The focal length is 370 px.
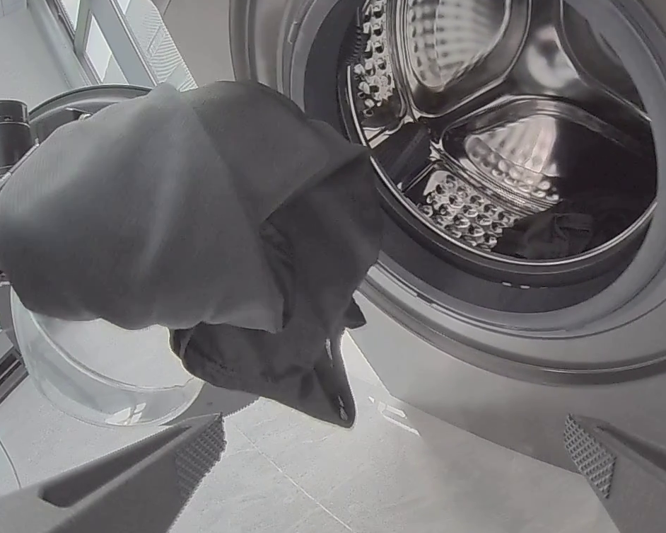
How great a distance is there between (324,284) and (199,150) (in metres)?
0.101

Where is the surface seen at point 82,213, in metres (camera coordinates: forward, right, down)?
(0.124, -0.094, -0.018)

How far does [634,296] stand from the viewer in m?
0.192

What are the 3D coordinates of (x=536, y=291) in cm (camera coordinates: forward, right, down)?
(30.2, 18.4, 2.5)

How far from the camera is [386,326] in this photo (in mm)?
468

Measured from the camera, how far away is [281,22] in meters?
0.254

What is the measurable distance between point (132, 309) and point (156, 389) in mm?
396

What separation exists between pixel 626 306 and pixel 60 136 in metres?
0.338

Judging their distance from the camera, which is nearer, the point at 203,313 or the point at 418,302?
the point at 203,313

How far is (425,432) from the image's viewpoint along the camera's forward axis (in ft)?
1.941

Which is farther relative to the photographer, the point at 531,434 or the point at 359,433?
the point at 359,433

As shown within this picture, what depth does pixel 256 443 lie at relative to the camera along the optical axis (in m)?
0.761

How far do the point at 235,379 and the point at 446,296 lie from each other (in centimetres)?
21.6

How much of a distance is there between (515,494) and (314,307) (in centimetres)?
45.5

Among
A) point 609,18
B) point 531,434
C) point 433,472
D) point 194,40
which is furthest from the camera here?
point 433,472

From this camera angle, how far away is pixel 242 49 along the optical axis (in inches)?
11.96

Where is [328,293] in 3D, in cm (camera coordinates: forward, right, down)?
(21.0, -0.3, 1.5)

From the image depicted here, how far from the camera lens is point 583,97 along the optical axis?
35.2 cm

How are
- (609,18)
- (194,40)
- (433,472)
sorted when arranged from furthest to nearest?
1. (433,472)
2. (194,40)
3. (609,18)

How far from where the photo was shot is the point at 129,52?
2.134m

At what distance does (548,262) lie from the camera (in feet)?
1.052

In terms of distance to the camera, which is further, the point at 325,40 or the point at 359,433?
the point at 359,433

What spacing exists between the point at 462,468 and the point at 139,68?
9.181ft
